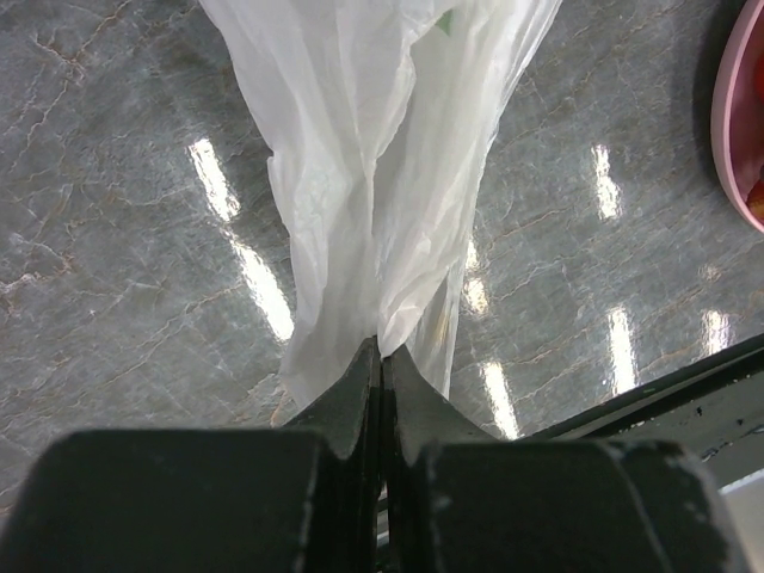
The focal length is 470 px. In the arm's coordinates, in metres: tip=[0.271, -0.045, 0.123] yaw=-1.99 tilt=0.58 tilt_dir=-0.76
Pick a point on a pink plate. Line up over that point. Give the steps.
Pink plate: pixel (735, 110)
Where the gripper would land: (341, 253)
Offset right in the image ~ 0.229 m
Offset up in the image ~ 0.074 m
Image right, in the arm's axes = (cos(yaw), sin(yaw)) = (cos(-1.99), sin(-1.99)) = (-0.407, -0.913)
Image up, in the arm's axes = (-sin(yaw), cos(yaw)) = (0.913, -0.407)
Move = offset right * image right + offset up * image up = 0.229 * (-0.407, -0.913) + 0.074 * (0.913, -0.407) = (-0.026, -0.239) m
Goal = tip + move = (0.271, -0.045) + (-0.026, -0.239) = (0.245, -0.284) m
Distance to move = sqrt((-0.026)**2 + (-0.239)**2) = 0.240 m
Lined up before the move (within 0.02 m)? 0.240 >= 0.02, so no
